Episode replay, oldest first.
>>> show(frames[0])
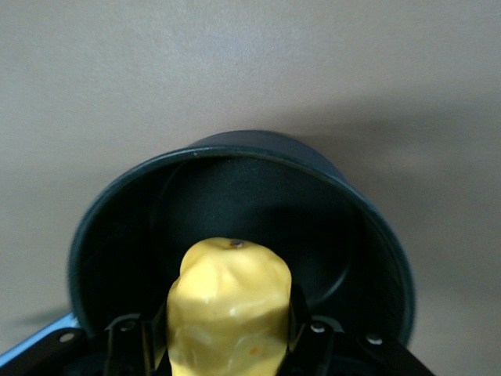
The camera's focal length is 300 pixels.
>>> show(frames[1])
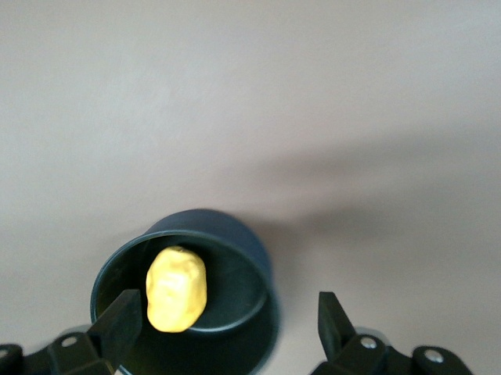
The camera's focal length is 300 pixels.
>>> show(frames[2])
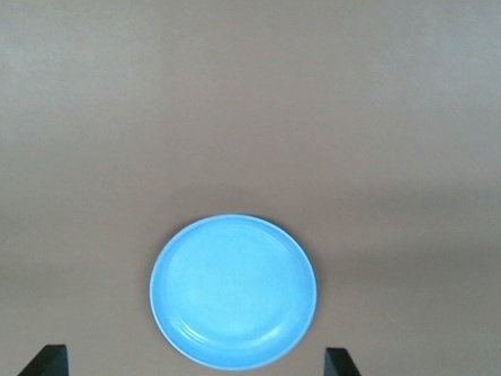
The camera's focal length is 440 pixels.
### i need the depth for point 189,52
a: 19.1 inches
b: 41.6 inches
a

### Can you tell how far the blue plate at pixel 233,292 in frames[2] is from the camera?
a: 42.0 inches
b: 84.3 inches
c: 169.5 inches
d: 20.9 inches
d

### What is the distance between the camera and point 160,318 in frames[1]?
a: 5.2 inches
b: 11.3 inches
b

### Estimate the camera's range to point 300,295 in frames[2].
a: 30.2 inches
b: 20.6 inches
b

